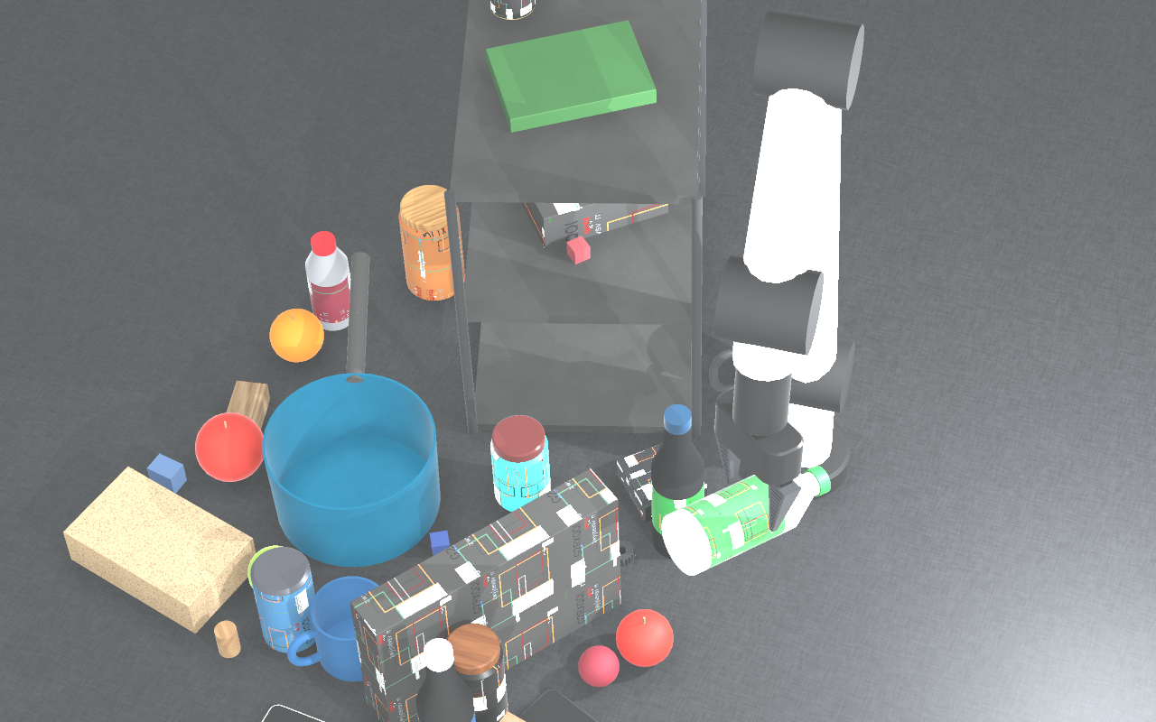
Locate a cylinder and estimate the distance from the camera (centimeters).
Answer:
(227, 639), 299.6 centimeters

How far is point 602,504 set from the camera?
2.90 metres

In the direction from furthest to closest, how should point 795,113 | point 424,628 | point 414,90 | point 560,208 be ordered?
point 414,90 > point 560,208 > point 424,628 > point 795,113

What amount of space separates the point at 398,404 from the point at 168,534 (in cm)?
30.9

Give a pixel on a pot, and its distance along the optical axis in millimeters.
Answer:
[353, 458], 3198 millimeters

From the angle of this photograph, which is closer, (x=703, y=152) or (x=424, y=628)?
(x=424, y=628)

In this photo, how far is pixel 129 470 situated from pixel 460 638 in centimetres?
51.5

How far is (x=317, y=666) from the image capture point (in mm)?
3014

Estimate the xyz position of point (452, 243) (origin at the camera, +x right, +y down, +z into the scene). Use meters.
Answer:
(-0.139, -0.130, 2.957)

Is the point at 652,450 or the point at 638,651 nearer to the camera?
the point at 638,651

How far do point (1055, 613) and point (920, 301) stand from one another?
484 millimetres

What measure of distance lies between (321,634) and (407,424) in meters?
0.33

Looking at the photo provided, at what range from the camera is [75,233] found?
3.45m

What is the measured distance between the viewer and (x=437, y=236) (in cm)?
326.3

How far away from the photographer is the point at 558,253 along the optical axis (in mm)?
3115

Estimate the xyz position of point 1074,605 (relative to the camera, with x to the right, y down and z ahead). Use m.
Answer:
(0.562, 0.277, 3.035)

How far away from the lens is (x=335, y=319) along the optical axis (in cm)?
331.5

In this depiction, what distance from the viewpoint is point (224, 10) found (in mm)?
3714

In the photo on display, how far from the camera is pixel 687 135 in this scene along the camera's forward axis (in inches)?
116.10
